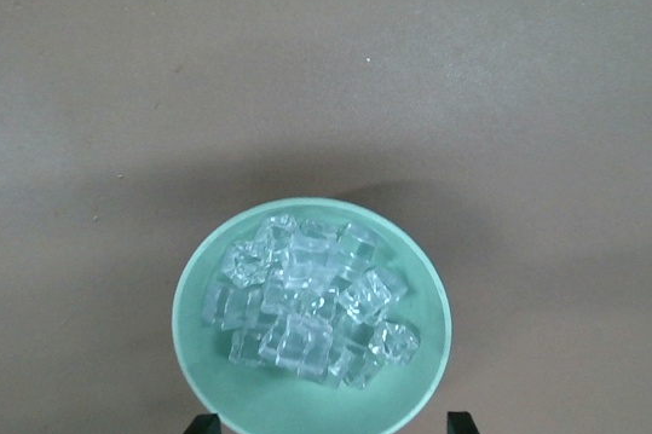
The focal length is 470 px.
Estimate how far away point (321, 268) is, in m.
0.24
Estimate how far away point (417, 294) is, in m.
0.25
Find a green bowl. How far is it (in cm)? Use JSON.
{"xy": [284, 412], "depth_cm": 26.0}
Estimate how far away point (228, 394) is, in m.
0.25
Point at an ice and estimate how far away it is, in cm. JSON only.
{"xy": [394, 343], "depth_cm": 25.7}
